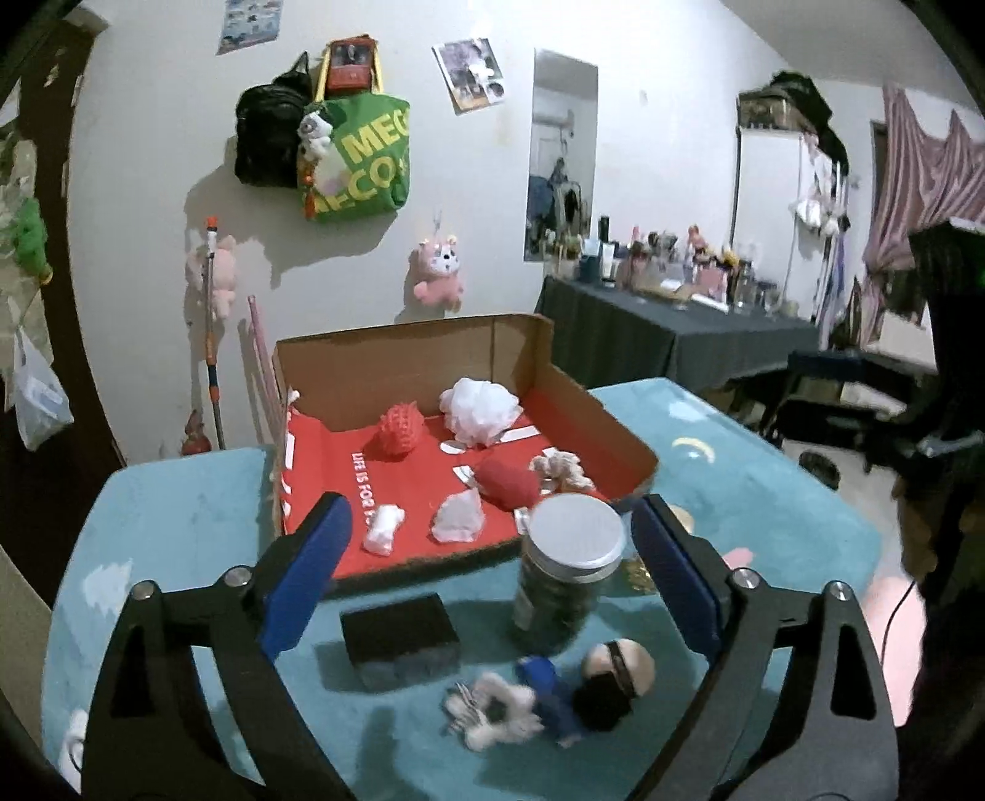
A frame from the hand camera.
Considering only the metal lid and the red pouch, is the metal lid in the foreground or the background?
the foreground
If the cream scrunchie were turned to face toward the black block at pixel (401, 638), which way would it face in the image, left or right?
left
